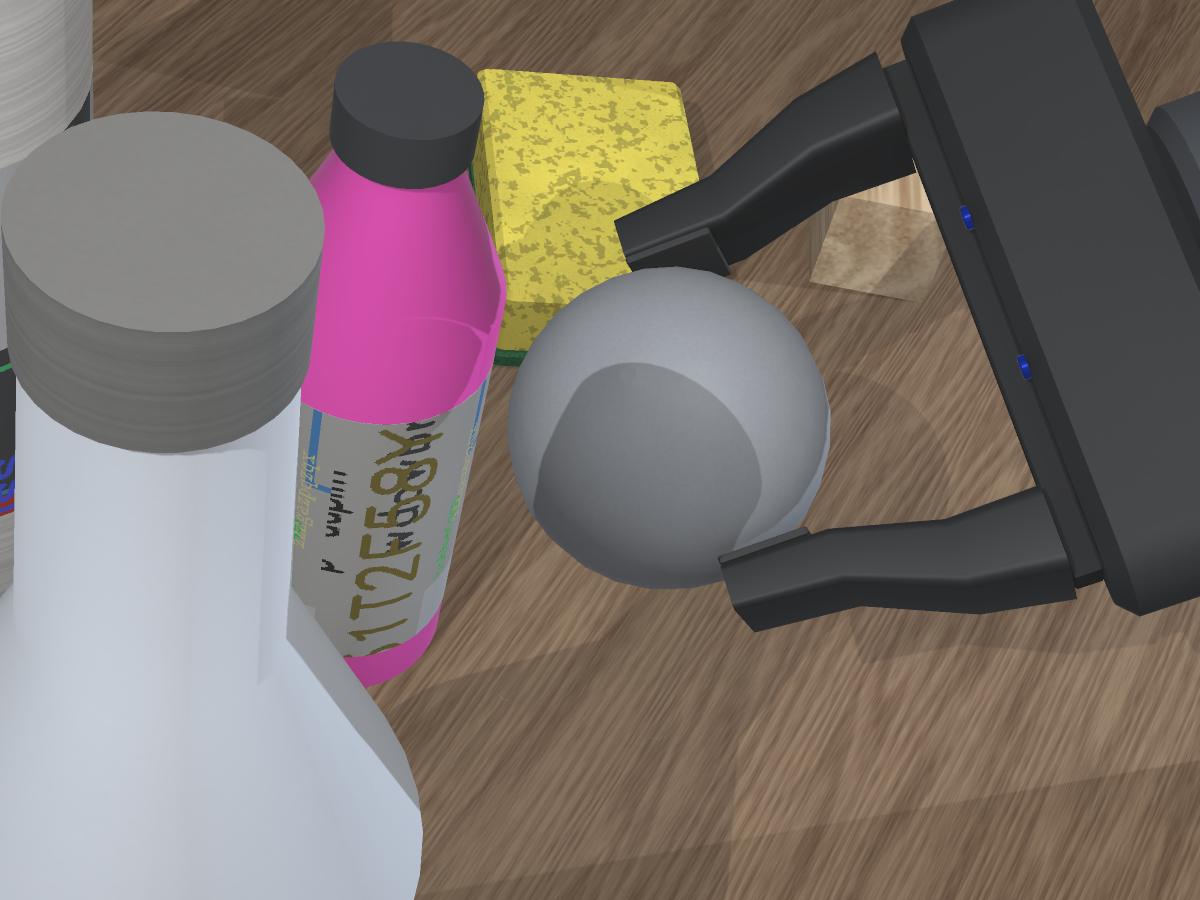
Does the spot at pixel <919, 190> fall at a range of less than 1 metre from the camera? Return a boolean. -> True
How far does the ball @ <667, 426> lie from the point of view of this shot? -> Roughly 0.385 metres
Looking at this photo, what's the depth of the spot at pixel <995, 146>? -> Roughly 0.404 metres
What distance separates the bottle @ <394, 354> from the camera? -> Roughly 0.424 metres
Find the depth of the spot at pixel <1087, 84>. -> Roughly 0.402 metres
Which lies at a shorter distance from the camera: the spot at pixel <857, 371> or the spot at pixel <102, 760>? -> The spot at pixel <102, 760>
